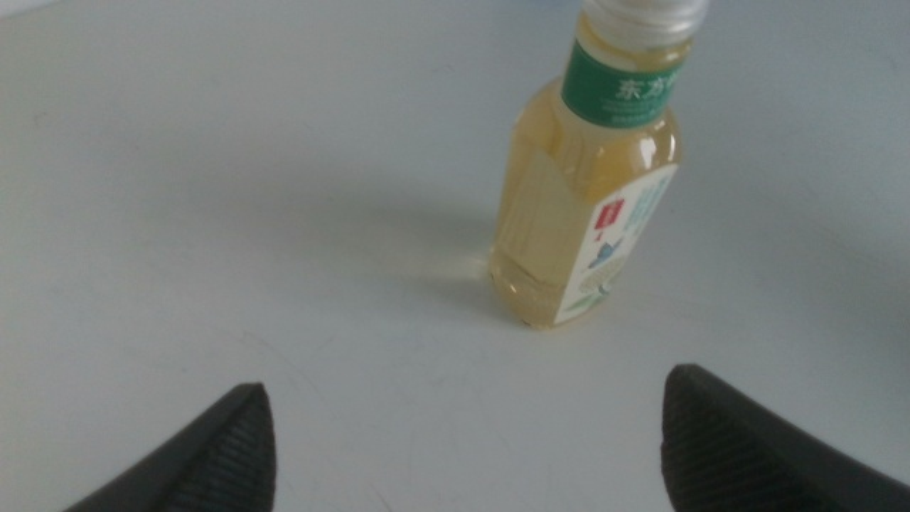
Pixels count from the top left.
Say whether the bottle is less than 25 centimetres from the pincer tips.
[A] Yes
[B] No
Answer: [A] Yes
Gripper needs to face the green label. What's the shift across and up/down?
[A] 5.2 centimetres left, then 3.9 centimetres down
[B] 5.2 centimetres right, then 3.9 centimetres down
[C] 5.2 centimetres left, then 3.9 centimetres up
[D] 5.2 centimetres right, then 3.9 centimetres up
Answer: [D] 5.2 centimetres right, then 3.9 centimetres up
How much more forward travel do the fingers need to be level with the green label?
[A] 26.1 centimetres
[B] 12.6 centimetres
Answer: [B] 12.6 centimetres
